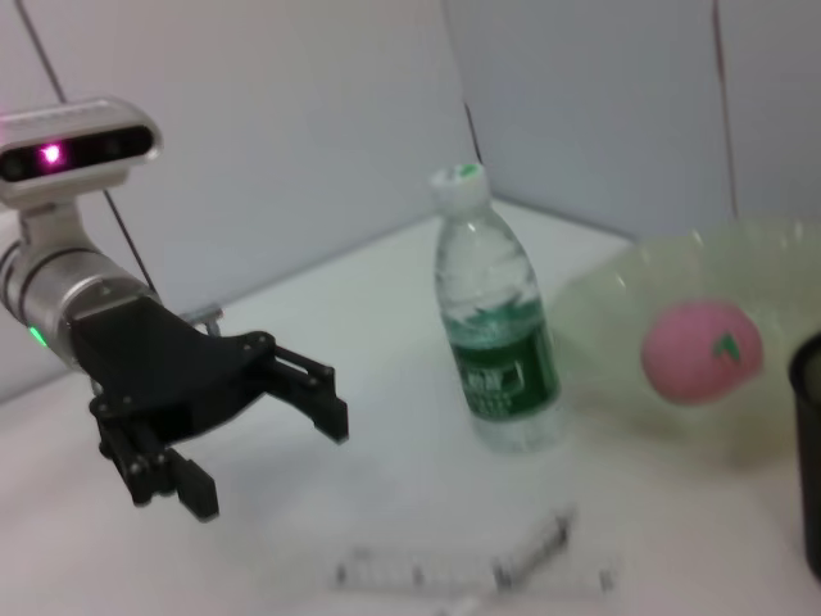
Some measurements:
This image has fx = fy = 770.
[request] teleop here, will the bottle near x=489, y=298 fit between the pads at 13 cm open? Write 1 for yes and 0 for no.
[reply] 1
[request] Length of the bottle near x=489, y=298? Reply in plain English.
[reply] Roughly 17.7 cm at its longest.
